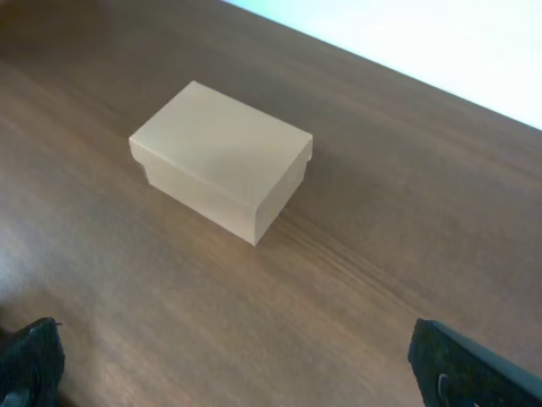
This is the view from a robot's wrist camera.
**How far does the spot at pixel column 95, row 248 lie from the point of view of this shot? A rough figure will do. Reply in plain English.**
Maybe 483 mm.

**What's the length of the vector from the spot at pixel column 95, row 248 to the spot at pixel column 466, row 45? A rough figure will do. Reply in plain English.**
Around 660 mm.

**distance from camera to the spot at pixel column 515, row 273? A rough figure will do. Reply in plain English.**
502 mm from the camera.

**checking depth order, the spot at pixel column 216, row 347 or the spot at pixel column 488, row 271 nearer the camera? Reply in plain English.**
The spot at pixel column 216, row 347 is nearer the lens.

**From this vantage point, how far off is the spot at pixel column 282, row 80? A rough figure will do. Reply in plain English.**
About 689 mm.

